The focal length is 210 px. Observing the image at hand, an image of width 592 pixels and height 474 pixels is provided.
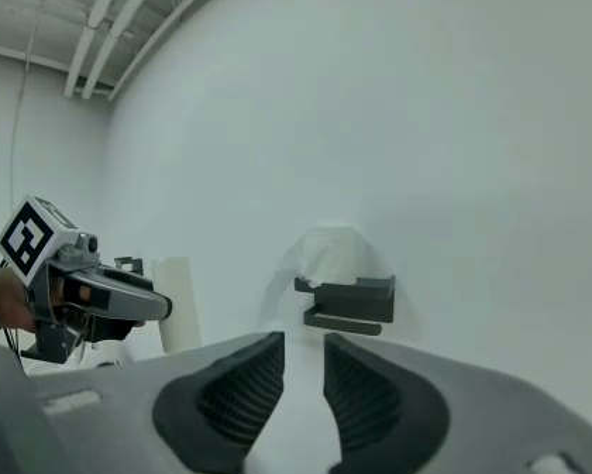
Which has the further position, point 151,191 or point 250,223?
point 151,191

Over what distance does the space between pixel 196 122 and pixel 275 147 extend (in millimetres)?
428

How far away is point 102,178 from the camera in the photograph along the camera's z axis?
1.482 metres

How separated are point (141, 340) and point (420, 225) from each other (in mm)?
1472

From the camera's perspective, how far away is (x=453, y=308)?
321mm

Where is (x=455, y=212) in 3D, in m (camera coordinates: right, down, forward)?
(0.280, -0.041, 0.320)

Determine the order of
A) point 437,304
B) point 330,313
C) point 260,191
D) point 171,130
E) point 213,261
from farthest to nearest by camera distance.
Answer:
1. point 171,130
2. point 213,261
3. point 260,191
4. point 330,313
5. point 437,304

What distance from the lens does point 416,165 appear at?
0.351 metres

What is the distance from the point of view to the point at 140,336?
41.22 inches

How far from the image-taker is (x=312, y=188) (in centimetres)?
46.2

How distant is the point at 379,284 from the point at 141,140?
1.370 meters

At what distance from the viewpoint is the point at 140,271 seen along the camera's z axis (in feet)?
3.120

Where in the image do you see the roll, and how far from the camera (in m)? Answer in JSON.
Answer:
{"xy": [330, 257], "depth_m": 0.353}

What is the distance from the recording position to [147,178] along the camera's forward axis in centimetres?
92.1

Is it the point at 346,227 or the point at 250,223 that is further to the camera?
the point at 250,223

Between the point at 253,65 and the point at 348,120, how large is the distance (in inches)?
16.44

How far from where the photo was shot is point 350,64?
407 mm

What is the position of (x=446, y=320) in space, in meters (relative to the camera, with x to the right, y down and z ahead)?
(0.271, 0.154, 0.326)
